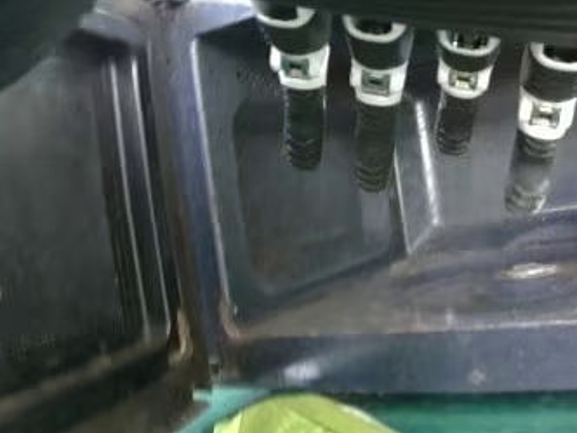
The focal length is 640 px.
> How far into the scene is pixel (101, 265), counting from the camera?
12.8 inches or so.
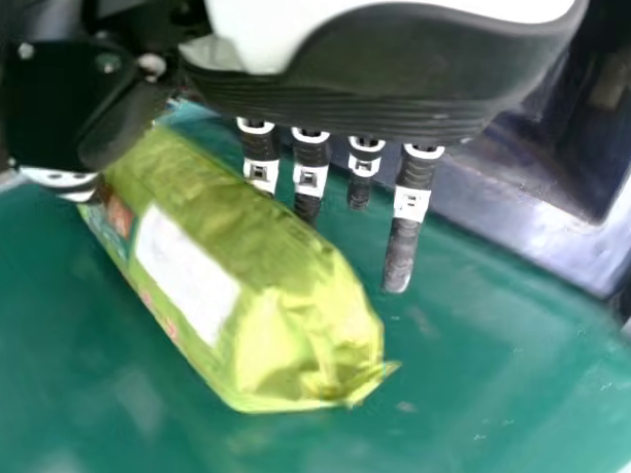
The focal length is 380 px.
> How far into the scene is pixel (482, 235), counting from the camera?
9.0 inches or so.
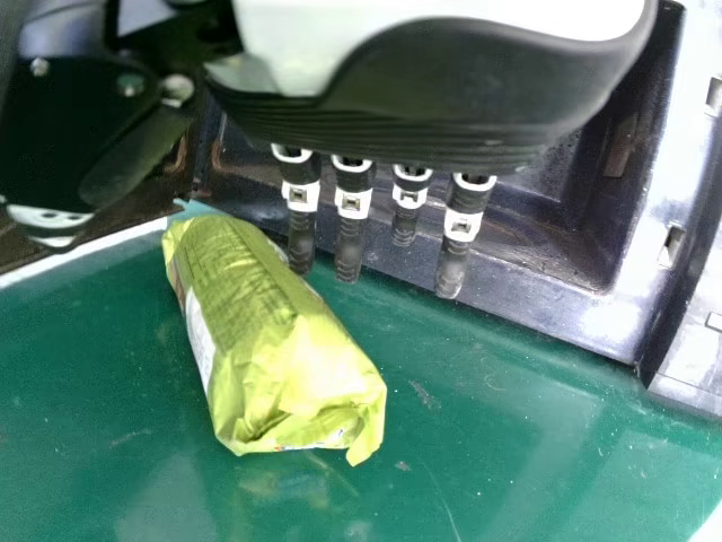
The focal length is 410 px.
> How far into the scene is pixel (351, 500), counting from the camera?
4.6 inches or so.
